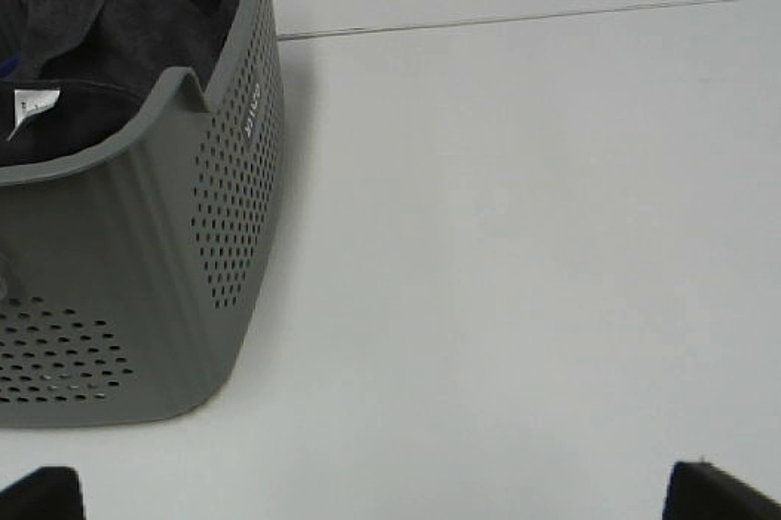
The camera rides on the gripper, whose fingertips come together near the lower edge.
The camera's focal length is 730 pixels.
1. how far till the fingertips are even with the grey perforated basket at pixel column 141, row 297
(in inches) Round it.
9in
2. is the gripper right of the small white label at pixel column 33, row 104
yes
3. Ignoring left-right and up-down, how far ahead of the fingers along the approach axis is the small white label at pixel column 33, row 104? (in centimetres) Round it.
35cm
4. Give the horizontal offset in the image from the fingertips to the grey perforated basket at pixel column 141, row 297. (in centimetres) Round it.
left 10cm
